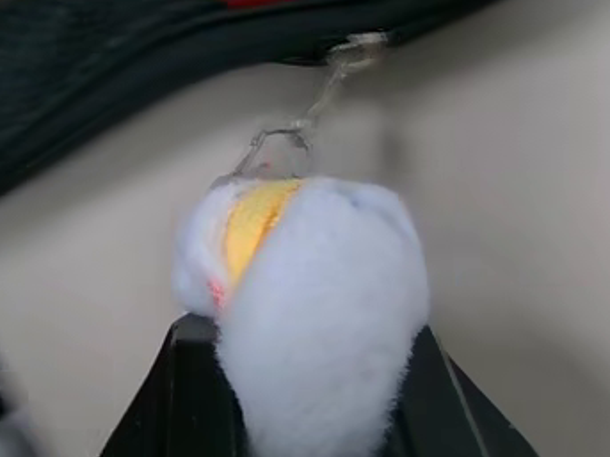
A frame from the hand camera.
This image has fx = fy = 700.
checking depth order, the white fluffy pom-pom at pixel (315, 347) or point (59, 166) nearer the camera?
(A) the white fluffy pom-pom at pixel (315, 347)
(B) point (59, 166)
(A)
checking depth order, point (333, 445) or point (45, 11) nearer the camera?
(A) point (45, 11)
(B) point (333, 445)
(B)
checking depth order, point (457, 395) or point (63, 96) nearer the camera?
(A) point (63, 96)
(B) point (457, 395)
(B)
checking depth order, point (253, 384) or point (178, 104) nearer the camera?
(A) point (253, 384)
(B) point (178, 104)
(A)
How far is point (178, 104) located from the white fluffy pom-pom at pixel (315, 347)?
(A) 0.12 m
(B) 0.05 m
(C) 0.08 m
(A)
